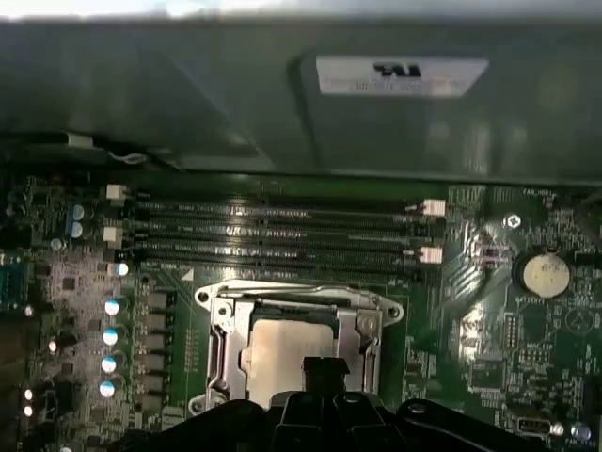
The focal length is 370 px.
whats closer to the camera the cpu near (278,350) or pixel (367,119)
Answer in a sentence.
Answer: Weighing the cpu near (278,350) against pixel (367,119) for camera distance, the nearer is pixel (367,119).
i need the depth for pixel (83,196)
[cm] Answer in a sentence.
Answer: The distance from the camera to pixel (83,196) is 19.8 centimeters.
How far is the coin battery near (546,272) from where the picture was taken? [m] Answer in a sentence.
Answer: The camera sees the coin battery near (546,272) at a depth of 0.168 meters.
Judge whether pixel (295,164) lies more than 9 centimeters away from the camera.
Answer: Yes
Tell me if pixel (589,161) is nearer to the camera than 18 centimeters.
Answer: Yes
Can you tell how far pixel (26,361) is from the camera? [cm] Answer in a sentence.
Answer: In camera coordinates, pixel (26,361) has a depth of 19.9 centimeters.
